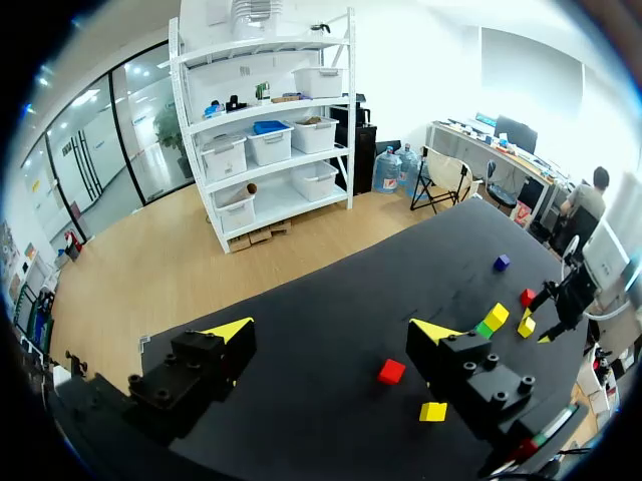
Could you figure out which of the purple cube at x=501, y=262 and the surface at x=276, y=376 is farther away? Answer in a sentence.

The purple cube at x=501, y=262 is further.

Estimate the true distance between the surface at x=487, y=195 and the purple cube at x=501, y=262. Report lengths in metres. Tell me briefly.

Looks like 2.41 metres.

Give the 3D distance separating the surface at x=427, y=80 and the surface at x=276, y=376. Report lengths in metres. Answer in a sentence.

The distance is about 2.93 metres.

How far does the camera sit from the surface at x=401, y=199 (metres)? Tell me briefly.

Close to 1.98 metres.

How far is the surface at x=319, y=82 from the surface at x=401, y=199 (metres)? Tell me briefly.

1.35 metres

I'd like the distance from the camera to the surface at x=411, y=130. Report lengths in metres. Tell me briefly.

2.16 metres, roughly.

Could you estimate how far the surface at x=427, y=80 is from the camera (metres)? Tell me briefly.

Somewhere near 1.76 metres.

